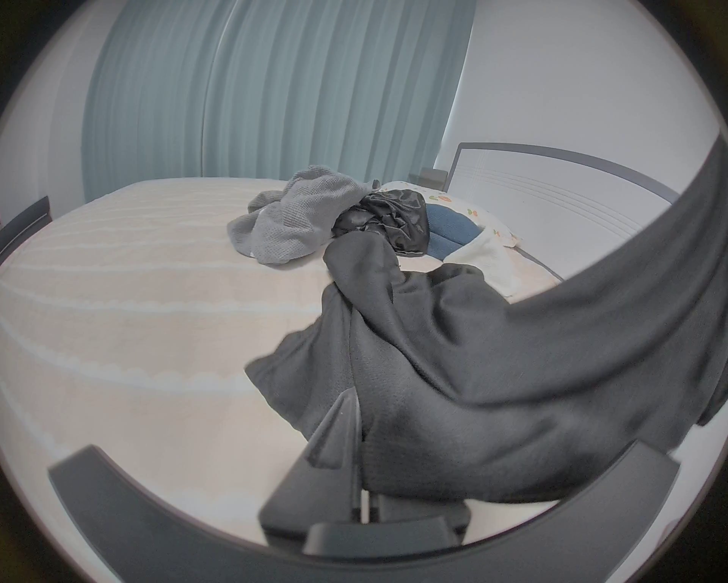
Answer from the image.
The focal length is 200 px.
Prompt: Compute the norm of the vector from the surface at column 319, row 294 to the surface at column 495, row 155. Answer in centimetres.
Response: 108.6

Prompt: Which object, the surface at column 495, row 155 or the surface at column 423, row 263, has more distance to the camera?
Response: surface at column 495, row 155

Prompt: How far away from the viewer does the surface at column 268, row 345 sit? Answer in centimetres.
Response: 14.0

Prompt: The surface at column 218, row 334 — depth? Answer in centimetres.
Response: 13.4

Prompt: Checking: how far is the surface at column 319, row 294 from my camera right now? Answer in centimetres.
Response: 20.4

